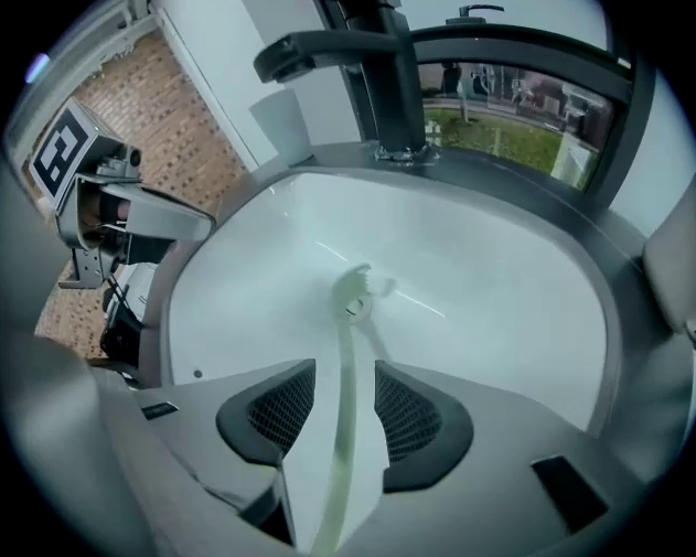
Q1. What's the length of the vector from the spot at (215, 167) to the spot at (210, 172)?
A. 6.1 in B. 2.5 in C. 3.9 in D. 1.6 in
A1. C

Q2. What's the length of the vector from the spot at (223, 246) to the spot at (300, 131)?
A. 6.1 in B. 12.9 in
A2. B

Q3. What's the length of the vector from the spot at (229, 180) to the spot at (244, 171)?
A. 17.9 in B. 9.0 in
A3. B

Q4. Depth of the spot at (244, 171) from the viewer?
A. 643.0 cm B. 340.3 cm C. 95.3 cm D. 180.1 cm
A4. D

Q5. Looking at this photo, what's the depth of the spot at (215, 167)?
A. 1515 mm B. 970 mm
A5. A

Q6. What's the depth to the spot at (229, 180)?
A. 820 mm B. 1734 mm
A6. B

